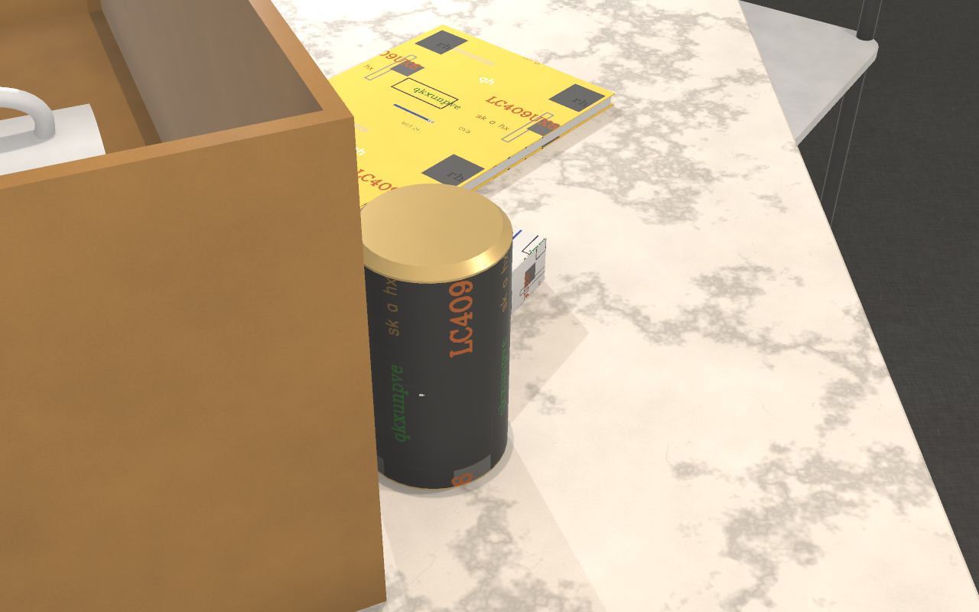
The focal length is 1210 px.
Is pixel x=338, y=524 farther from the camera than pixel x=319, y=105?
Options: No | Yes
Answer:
Yes
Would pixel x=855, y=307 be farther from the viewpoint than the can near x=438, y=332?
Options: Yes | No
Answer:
Yes
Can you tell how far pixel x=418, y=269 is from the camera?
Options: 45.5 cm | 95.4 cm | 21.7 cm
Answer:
45.5 cm
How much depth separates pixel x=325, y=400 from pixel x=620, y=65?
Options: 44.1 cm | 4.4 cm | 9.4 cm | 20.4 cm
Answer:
44.1 cm
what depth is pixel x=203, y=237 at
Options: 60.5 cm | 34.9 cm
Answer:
34.9 cm
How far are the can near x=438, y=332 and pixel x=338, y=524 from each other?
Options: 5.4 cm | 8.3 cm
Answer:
8.3 cm
